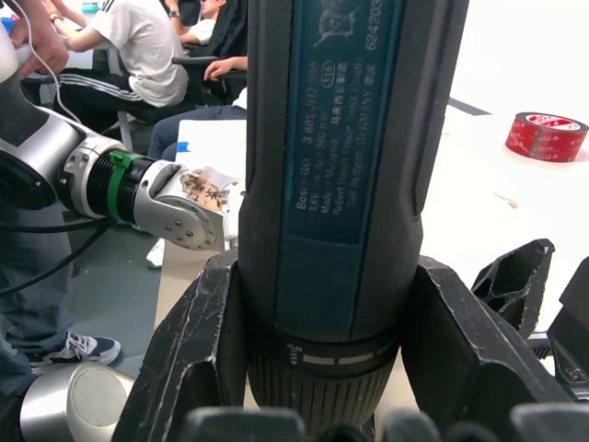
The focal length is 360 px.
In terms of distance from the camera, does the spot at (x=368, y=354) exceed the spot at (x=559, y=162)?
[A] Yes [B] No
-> B
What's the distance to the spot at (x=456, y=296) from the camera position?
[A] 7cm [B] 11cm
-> A
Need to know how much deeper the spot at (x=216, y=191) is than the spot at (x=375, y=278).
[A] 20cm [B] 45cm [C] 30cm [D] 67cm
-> A
